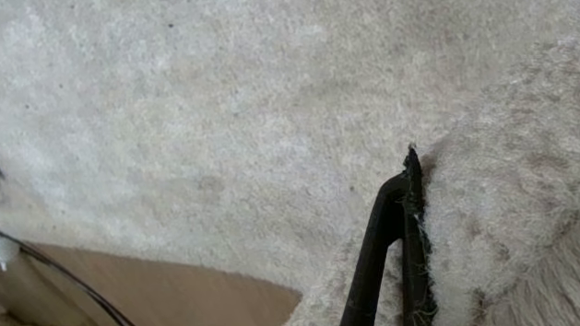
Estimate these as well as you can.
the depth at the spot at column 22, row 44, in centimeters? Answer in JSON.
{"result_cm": 57.4}
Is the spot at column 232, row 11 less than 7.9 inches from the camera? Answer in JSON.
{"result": false}
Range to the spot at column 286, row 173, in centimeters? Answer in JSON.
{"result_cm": 44.7}
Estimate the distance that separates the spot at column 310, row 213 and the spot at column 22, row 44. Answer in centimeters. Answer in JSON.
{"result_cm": 30.1}
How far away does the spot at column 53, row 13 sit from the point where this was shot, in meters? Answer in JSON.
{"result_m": 0.510}
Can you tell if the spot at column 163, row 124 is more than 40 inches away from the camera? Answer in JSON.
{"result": false}
